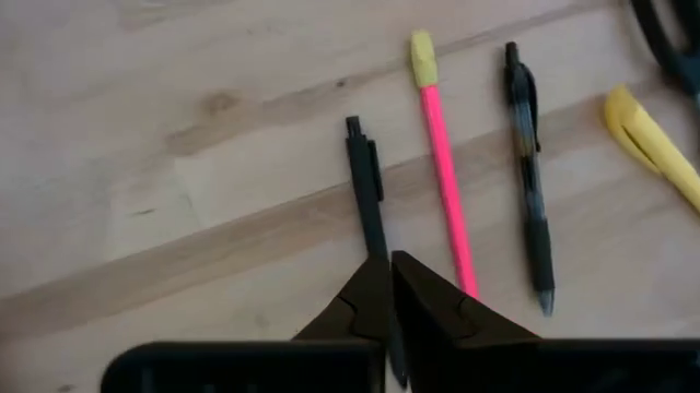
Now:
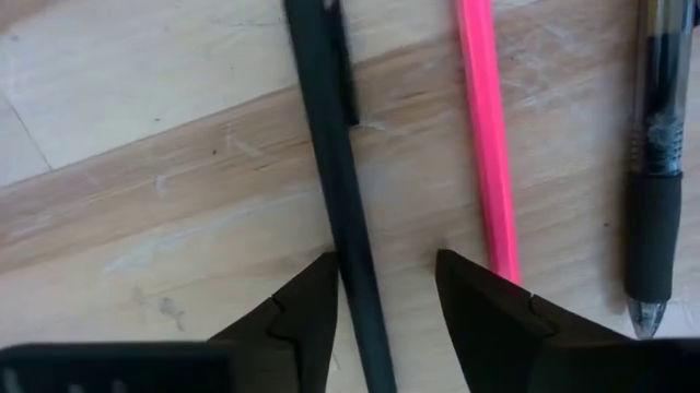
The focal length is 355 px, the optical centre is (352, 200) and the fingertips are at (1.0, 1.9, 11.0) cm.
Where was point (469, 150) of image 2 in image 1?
[442, 211]
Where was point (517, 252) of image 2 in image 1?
[473, 270]
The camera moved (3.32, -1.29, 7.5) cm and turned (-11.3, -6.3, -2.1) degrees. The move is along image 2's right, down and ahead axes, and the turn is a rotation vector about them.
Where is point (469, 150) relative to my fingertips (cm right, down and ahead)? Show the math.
Same point in image 1: (442, 211)
Lens distortion: small
Corrected for the turn = (442, 211) rotated by (11.3, 6.3, 2.1) degrees = (487, 144)
Shift in x = 487 − 469 = 18 px
Pixels from centre = 487 − 352 = 135 px
Depth = (focal length × move right − pixels from centre × move ahead) ÷ shift = (355 × 3.32 − 135 × 7.5) ÷ 18 = (1178.6 − 1012.5) ÷ 18 = 166.1 ÷ 18 = 9.2 cm
Right of the camera = (x − centre x) × depth ÷ focal length = (469 − 352) × 9.2 ÷ 355 = 3.0 cm
Down from the camera = (y − centre y) × depth ÷ focal length = (150 − 200) × 9.2 ÷ 355 = -1.3 cm
Offset = (right, down, depth) − fingertips = (3.0, -1.3, 9.2) − (1.0, 1.9, 11.0) = (2.0, -3.2, -1.8) cm
Between the fingers? no
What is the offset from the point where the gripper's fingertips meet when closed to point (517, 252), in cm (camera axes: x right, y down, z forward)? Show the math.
Same point in image 1: (473, 270)
Lens distortion: small
Corrected for the turn = (473, 270) rotated by (11.3, 6.3, 2.1) degrees = (514, 206)
Shift in y = 206 − 252 = -46 px
Pixels from centre = 206 − 200 = 6 px
Depth = (focal length × move down − pixels from centre × move ahead) ÷ shift = (355 × (-1.29) − 6 × 7.5) ÷ (-46) = (-457.95 − 45) ÷ (-46) = -502.95 ÷ (-46) = 10.9 cm
Right of the camera = (x − centre x) × depth ÷ focal length = (517 − 352) × 10.9 ÷ 355 = 5.1 cm
Down from the camera = (y − centre y) × depth ÷ focal length = (252 − 200) × 10.9 ÷ 355 = 1.6 cm
Offset = (right, down, depth) − fingertips = (5.1, 1.6, 10.9) − (1.0, 1.9, 11.0) = (4.1, -0.3, -0.1) cm
Between the fingers? maybe
